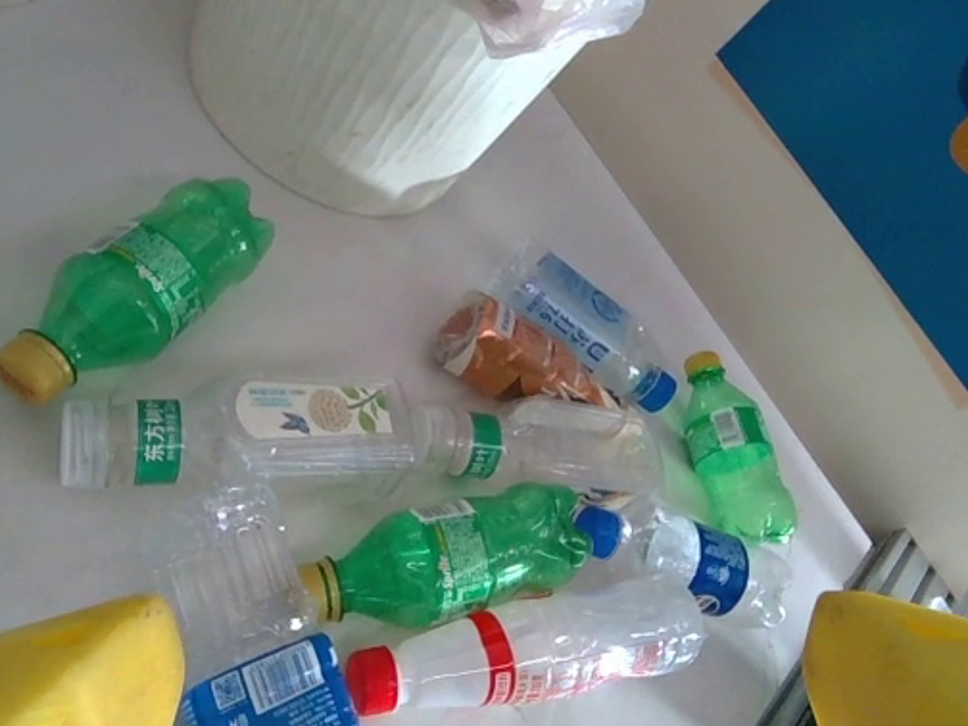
Facing the camera, which way do I nudge the blue label located at (275, 713) so it gets nearer the green bottle located at (125, 294), my right or left?
(a) left
(b) right
b
Imagine arms parked at each side of the frame. Which arm, right or left, would need to stretch more to reach the blue label located at (275, 713)?
(a) left
(b) right
b
